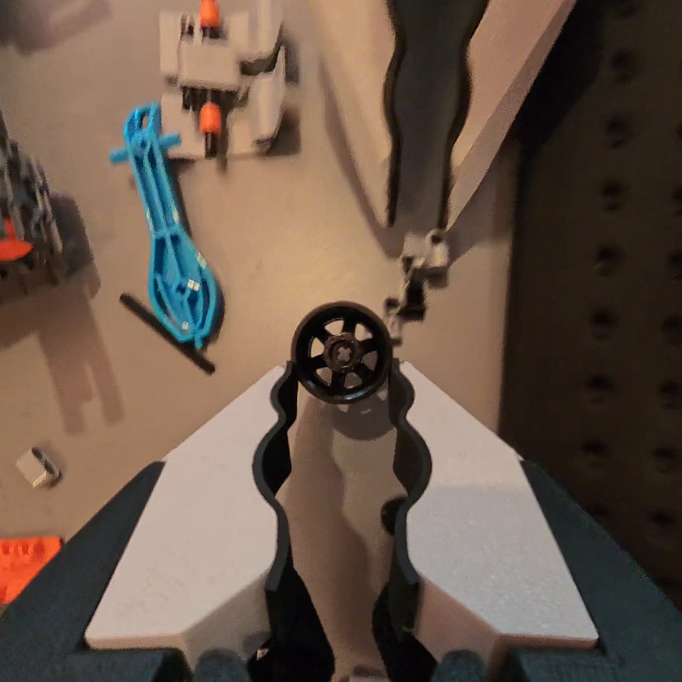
How far does the camera sit from the spot at [80, 3]? Answer in a sentence.
Answer:
The spot at [80, 3] has a depth from the camera of 21.6 cm.
Camera-to-spot at [336, 385] range? Answer in a sentence.
Answer:
Looking through the camera, the spot at [336, 385] is about 14.4 cm away.
Distance of the spot at [127, 180] relative to the spot at [475, 497]? Answer in a sentence.
Answer:
The distance of the spot at [475, 497] from the spot at [127, 180] is about 18.9 cm.
I'd like the distance from the camera to the spot at [475, 497]. Answer in a sentence.
Answer:
Judging by eye, the spot at [475, 497] is 8.1 cm from the camera.
Distance between the spot at [156, 485] and the spot at [80, 3] please
Answer in a sentence.
Answer:
A string stretched from the spot at [156, 485] to the spot at [80, 3] would measure 22.1 cm.
Which is the far one, the spot at [225, 369] or the spot at [156, 485]? Answer in a sentence.
Answer:
Between the spot at [225, 369] and the spot at [156, 485], the object deeper in the scene is the spot at [225, 369].
From the camera, how far is the spot at [127, 180]? Answer in a sentence.
Answer:
The spot at [127, 180] has a depth from the camera of 20.2 cm.
how far apart the spot at [225, 369] and the spot at [151, 449]
Answer in a sentence.
Answer:
As the crow flies, the spot at [225, 369] to the spot at [151, 449] is 4.4 cm.
